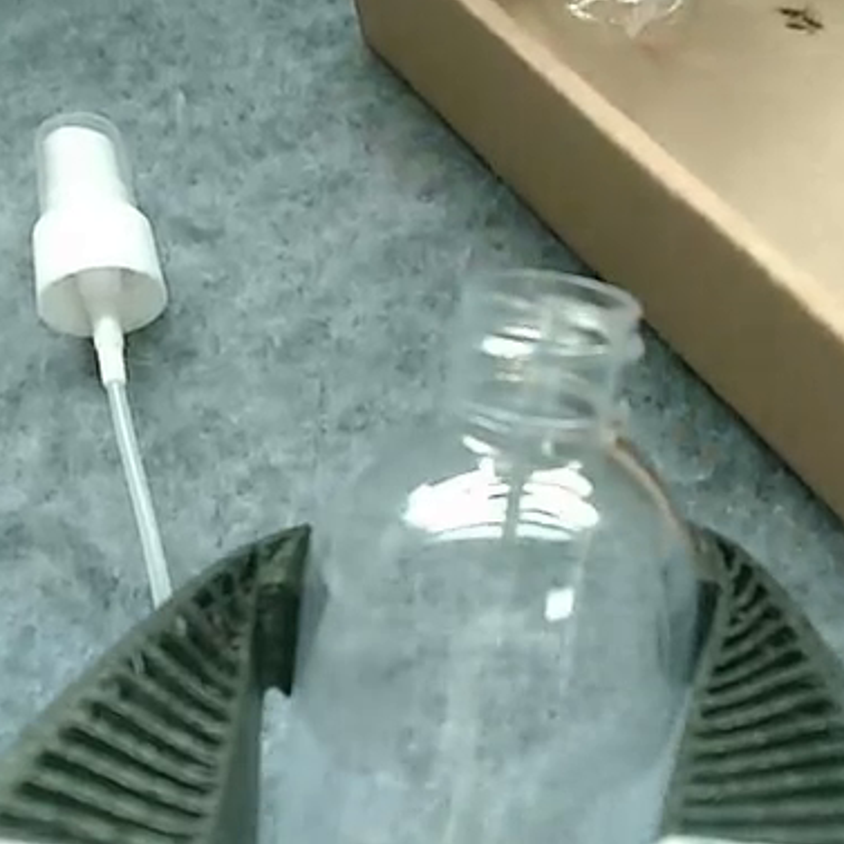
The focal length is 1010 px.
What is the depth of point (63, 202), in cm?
19.0
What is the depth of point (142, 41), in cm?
23.3
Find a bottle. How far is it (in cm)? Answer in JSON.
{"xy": [502, 596], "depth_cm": 10.6}
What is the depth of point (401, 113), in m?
0.222
